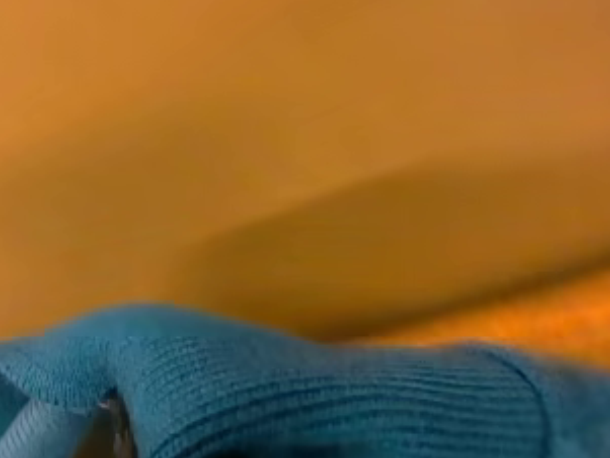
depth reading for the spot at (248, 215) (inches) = 7
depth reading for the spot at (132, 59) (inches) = 5
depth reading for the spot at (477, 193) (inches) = 7
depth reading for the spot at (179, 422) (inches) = 3
